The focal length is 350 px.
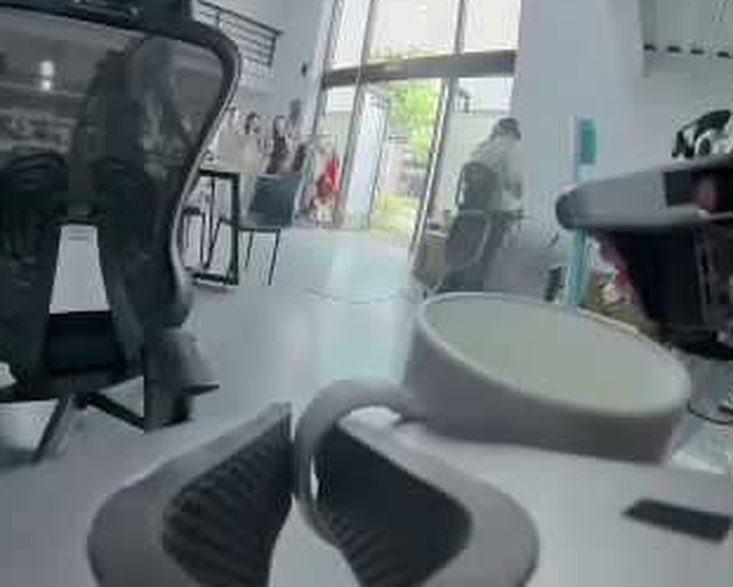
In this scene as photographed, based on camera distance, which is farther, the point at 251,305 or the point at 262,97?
the point at 262,97

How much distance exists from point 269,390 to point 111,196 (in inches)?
36.50

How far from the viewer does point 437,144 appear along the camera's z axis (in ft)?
14.477

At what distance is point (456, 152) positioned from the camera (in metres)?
4.365

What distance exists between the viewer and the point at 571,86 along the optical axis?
304.3 cm

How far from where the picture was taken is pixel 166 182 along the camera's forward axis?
0.585 m

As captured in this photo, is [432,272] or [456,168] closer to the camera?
[432,272]

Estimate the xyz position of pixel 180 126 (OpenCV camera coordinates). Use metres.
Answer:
(-0.331, -0.300, 0.536)

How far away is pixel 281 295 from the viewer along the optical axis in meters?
2.263

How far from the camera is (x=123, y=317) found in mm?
557

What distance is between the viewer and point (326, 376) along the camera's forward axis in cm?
149.0

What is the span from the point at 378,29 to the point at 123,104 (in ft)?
18.508

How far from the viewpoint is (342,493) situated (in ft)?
0.324

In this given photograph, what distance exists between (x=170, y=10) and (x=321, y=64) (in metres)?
5.816

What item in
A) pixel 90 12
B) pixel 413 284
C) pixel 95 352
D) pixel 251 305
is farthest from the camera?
pixel 413 284

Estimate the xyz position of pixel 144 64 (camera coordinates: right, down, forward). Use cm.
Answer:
(-34.9, -36.7, 42.7)

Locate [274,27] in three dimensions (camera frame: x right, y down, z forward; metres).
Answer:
(-1.490, -4.779, 5.149)

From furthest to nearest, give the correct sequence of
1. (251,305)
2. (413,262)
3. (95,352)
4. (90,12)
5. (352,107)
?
(352,107) → (413,262) → (251,305) → (95,352) → (90,12)

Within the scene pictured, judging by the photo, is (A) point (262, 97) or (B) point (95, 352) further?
(A) point (262, 97)

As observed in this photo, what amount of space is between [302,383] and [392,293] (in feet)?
5.234

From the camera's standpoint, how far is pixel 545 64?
3.140 metres

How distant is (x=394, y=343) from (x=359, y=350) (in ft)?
0.855

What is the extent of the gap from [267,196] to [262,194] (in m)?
0.060
